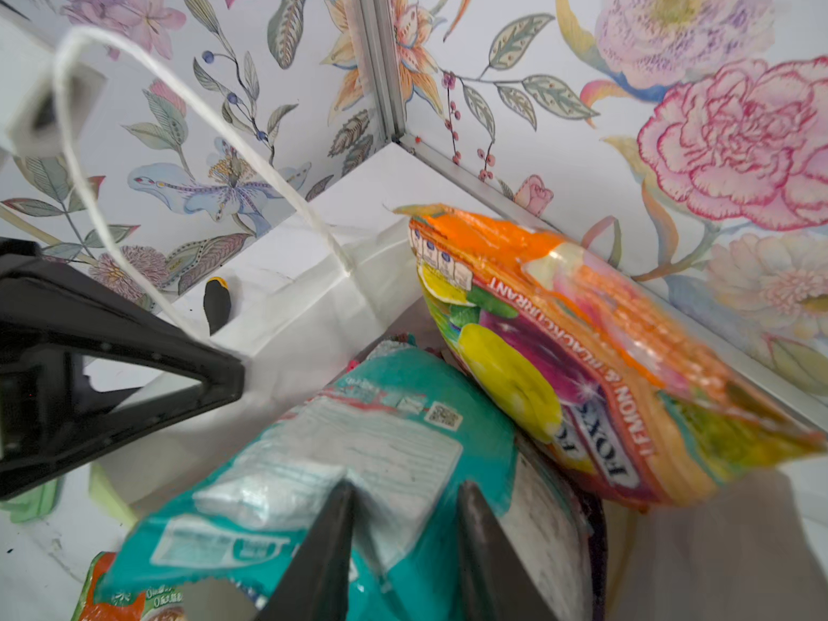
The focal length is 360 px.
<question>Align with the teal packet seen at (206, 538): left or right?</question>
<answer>left</answer>
